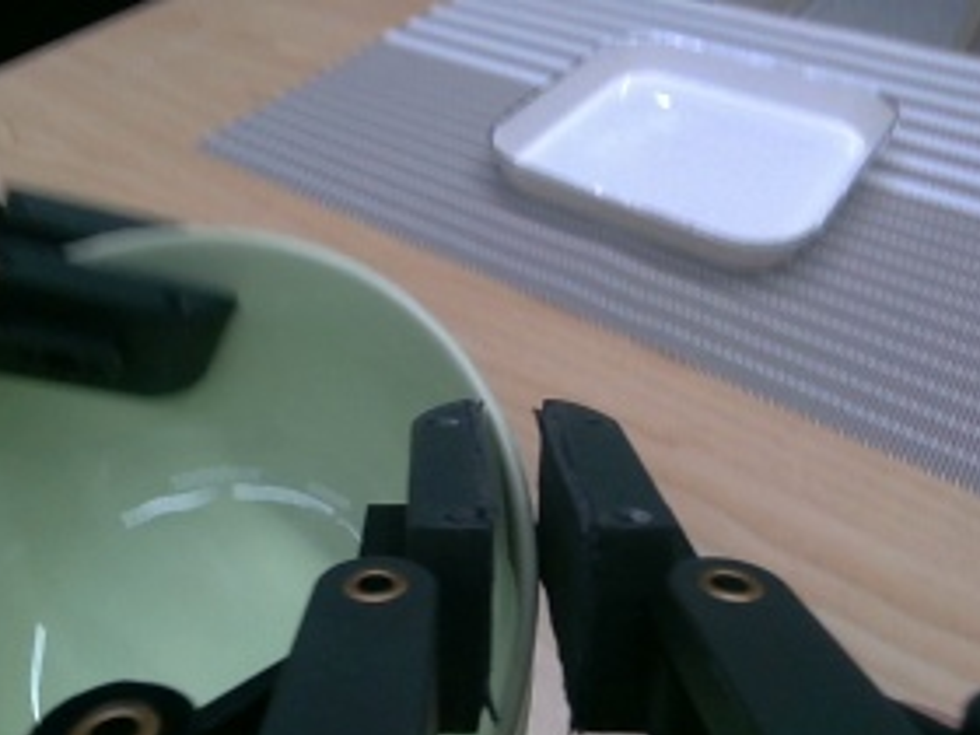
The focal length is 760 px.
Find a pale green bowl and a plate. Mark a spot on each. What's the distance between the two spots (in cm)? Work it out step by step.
Pale green bowl: at (19, 540), depth ≈ 14.1 cm
Plate: at (698, 141), depth ≈ 36.0 cm
Gap across the image ≈ 25.3 cm
Depth gap = 36.0 − 14.1 = 21.9 cm
Total distance = √(gap across the image² + depth gap²) = √(25.3² + 21.9²) = 33.5 cm
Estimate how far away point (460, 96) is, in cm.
40.8
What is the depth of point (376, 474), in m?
0.149
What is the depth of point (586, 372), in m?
0.270
